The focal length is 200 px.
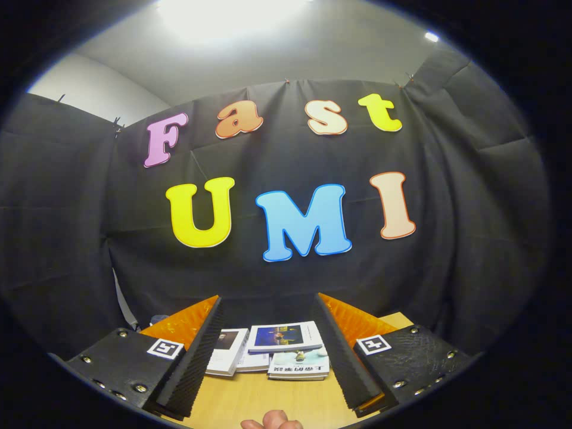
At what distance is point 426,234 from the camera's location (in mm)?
684

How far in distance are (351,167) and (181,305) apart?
3.454 feet

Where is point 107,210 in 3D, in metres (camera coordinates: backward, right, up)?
(-0.832, -1.089, 0.049)

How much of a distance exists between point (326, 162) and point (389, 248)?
468 millimetres

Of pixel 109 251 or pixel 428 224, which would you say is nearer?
pixel 428 224

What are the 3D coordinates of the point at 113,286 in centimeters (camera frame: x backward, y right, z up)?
(-74.4, -101.6, -48.5)

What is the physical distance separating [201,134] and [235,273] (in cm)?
76.5

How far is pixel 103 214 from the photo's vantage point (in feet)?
2.627

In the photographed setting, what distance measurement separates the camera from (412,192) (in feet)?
2.285

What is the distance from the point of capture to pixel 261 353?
1.482 feet

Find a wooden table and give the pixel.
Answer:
[261, 399]

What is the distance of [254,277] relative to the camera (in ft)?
2.458

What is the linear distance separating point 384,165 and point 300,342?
79.7 cm

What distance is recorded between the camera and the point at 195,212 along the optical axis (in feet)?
2.603

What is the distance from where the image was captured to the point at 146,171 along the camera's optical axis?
83.6cm

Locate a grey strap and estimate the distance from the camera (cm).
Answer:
(123, 304), 80.1 cm

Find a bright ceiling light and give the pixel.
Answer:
(232,15)

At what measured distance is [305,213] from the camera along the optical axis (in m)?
0.748

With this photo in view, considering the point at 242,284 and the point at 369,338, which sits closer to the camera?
the point at 369,338

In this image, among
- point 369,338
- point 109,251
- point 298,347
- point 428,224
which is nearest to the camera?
point 369,338
